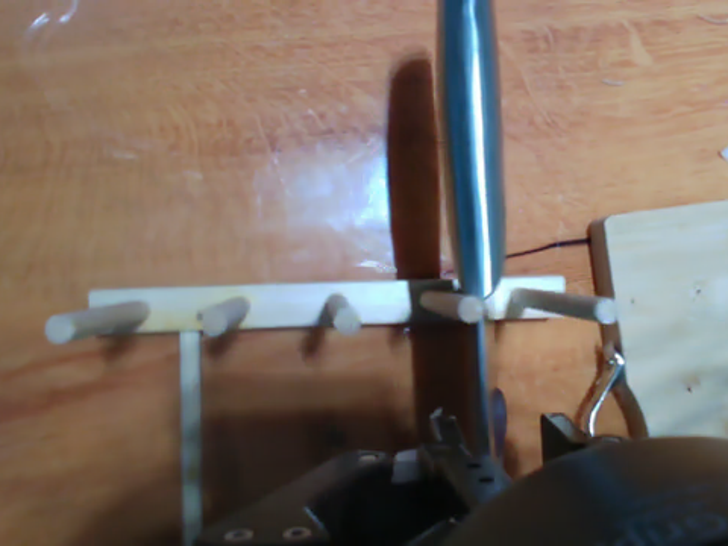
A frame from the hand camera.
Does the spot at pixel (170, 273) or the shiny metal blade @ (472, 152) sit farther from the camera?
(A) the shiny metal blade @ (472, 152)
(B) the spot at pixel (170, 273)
(B)
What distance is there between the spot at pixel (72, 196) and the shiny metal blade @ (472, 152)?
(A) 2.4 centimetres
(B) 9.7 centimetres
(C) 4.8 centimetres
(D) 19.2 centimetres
(D)
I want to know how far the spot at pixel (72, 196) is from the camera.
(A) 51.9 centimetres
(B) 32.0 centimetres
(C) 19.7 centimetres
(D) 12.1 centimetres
(B)
